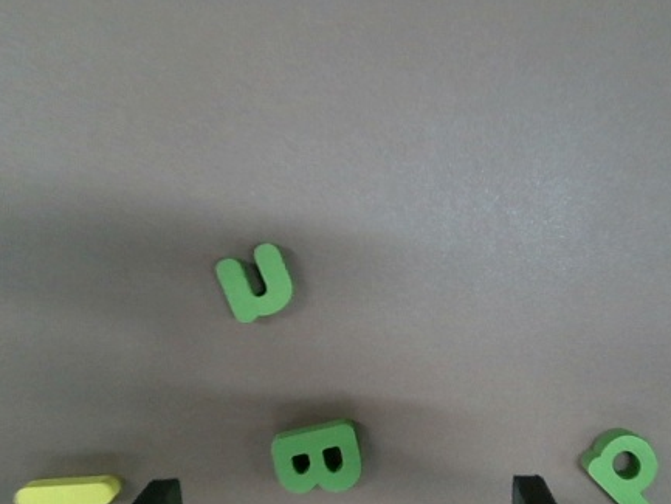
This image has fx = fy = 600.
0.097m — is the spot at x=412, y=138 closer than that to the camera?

no

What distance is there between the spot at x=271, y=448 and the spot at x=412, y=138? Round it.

0.12m

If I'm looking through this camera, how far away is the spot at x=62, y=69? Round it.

0.22m

